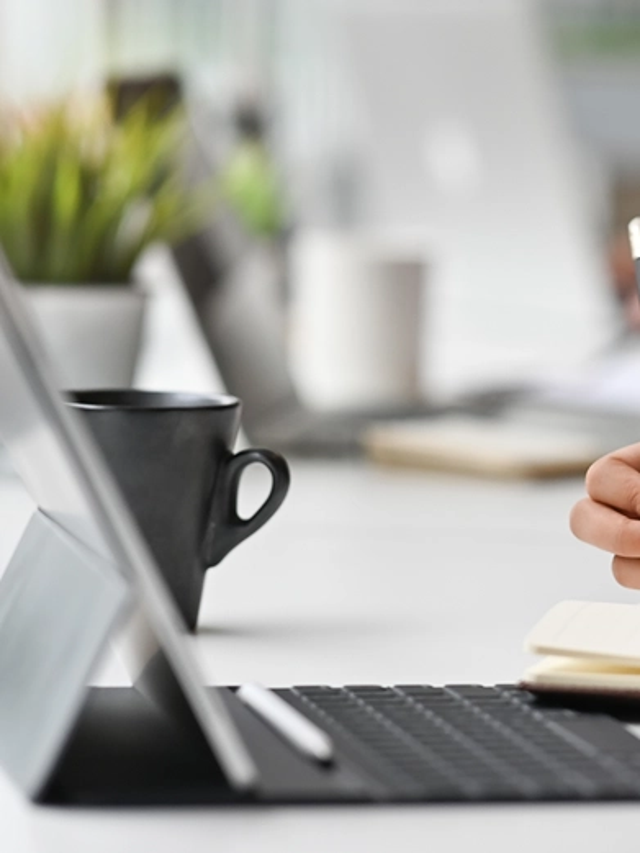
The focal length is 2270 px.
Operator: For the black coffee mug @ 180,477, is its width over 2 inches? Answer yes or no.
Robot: yes
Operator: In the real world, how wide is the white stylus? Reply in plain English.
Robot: The breadth of the white stylus is about 0.4 inches.
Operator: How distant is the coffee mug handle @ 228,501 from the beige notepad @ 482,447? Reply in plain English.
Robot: The distance from the beige notepad @ 482,447 to the coffee mug handle @ 228,501 is 17.8 inches.
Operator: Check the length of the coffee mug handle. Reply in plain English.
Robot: Measured along its longest side, the coffee mug handle is about 2.1 inches.
